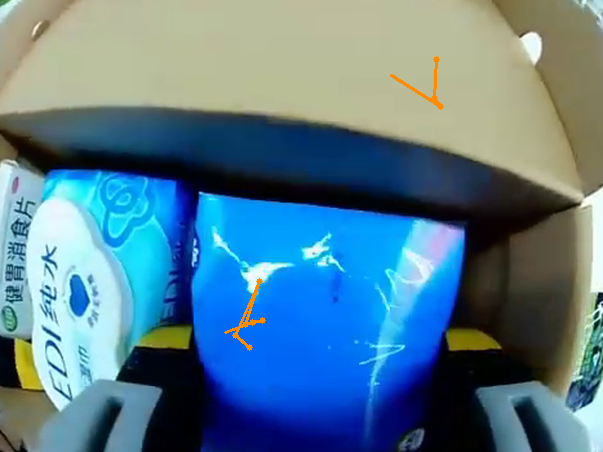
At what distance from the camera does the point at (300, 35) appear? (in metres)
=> 0.061 meters
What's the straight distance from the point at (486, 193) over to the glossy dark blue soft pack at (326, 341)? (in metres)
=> 0.062 meters
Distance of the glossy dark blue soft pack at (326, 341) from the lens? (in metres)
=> 0.077 meters
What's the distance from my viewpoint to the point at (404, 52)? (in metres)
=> 0.060 meters
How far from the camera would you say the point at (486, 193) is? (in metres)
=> 0.060 meters
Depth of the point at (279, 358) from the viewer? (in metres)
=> 0.077 meters
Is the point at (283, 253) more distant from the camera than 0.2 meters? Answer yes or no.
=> no
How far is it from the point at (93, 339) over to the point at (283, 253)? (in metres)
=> 0.080 meters
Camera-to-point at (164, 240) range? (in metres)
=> 0.087 meters
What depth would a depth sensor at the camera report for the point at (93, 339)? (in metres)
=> 0.072 meters
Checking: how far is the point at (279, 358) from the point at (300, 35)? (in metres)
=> 0.094 meters
